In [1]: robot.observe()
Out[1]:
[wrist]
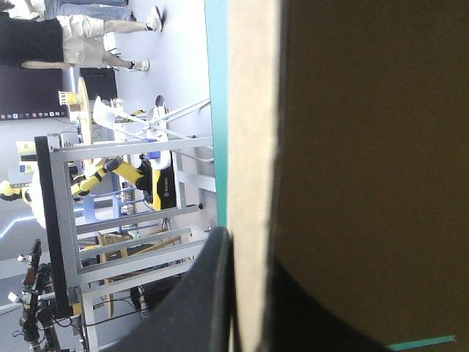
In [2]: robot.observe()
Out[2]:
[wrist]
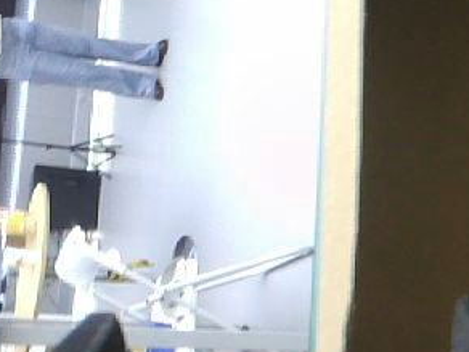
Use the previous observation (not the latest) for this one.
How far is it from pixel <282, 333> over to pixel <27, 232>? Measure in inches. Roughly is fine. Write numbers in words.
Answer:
two hundred eight inches
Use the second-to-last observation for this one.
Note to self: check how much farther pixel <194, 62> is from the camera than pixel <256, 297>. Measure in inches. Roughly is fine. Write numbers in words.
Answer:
ninety-seven inches
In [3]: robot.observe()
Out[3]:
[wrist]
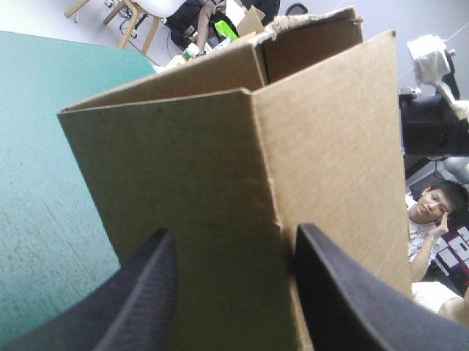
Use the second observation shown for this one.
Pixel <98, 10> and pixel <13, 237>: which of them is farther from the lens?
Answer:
pixel <98, 10>
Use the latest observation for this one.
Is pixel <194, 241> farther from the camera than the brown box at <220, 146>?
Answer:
yep
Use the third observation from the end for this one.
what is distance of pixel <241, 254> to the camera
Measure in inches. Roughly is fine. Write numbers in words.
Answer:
four inches
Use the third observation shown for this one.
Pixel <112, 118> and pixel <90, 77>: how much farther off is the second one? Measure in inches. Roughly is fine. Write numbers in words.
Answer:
twenty-one inches
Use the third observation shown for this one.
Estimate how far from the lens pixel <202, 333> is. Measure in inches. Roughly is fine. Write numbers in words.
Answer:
seven inches
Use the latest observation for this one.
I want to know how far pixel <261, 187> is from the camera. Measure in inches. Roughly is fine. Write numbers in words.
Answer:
four inches
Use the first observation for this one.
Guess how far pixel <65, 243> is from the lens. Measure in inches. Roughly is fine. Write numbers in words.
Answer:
fifty-nine inches
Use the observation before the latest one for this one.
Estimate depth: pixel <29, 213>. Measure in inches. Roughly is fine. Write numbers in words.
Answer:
one hundred thirty-one inches
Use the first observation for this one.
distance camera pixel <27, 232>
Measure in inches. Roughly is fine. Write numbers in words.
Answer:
one hundred eighty-one inches
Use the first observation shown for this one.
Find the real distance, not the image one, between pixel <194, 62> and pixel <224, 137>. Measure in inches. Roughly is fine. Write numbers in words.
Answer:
eighty-four inches
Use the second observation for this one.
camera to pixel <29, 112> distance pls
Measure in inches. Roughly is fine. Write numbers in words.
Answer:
two hundred ten inches
